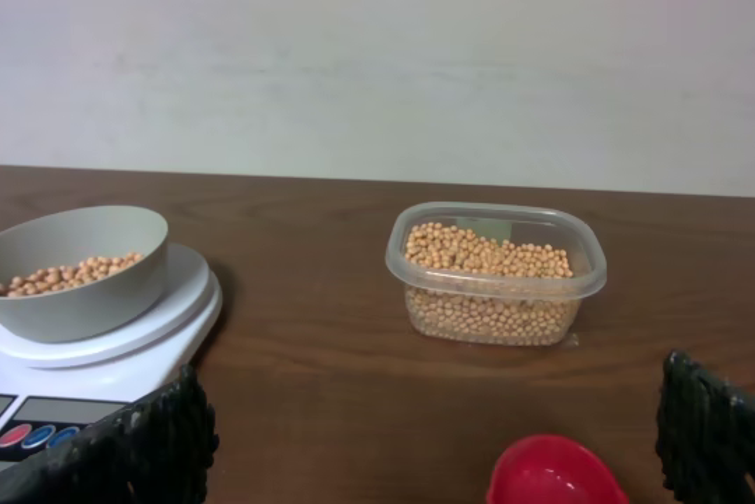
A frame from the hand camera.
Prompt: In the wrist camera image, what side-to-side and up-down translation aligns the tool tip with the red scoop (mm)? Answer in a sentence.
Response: Centering the claw on the red scoop means moving it 67 millimetres right and 137 millimetres down.

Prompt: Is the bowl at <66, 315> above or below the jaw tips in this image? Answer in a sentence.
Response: The bowl at <66, 315> appears above the jaw tips in the image.

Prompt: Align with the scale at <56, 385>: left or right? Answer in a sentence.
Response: With the gripper as reference, the scale sits to the left.

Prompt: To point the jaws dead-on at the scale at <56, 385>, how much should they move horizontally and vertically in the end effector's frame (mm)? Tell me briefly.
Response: Shift 234 millimetres left and 126 millimetres down.

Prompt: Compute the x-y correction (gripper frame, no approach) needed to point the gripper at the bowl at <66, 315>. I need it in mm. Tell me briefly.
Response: Move 217 millimetres left and 78 millimetres down.

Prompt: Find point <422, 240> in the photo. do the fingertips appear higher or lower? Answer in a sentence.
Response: The fingertips are lower in the photo.

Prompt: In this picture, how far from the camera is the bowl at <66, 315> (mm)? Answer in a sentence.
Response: The distance from the camera to the bowl at <66, 315> is 271 millimetres.

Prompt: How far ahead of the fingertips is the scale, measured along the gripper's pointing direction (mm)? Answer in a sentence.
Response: Measured along the approach axis, the fingertips are short of the scale by 150 millimetres.

